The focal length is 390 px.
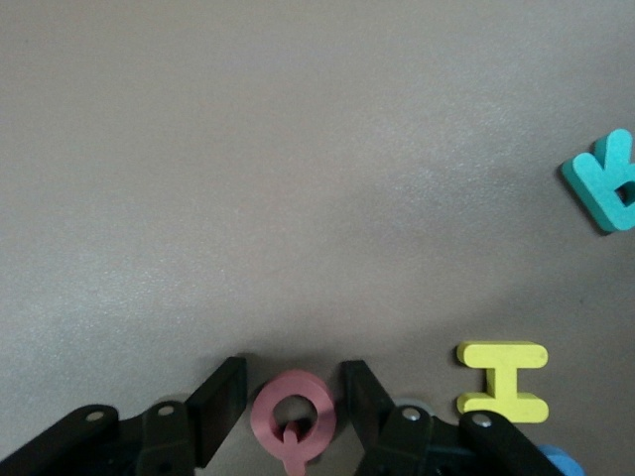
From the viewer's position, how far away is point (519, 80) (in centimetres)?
15.4

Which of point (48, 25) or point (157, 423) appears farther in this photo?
point (48, 25)

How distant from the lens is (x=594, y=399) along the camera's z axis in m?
0.149

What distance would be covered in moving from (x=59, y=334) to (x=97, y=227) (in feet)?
0.152

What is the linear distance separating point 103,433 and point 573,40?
0.705 feet

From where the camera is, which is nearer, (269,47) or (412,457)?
(412,457)

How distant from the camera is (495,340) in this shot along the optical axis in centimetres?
15.1

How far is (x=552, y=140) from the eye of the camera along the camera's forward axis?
6.03 inches

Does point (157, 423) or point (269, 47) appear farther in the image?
point (269, 47)

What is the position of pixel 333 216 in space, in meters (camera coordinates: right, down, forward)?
(0.005, -0.010, 0.154)

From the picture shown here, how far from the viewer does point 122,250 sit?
15.6 cm

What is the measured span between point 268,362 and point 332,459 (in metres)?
0.046

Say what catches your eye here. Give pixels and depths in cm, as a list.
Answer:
- teal letter (606, 183): 14.5 cm

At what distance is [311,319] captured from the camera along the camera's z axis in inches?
6.02

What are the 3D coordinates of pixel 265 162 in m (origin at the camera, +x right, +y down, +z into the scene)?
(-0.022, -0.032, 0.156)

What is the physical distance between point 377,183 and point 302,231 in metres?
0.036

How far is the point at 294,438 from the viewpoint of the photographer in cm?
14.4

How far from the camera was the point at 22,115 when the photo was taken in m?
0.159
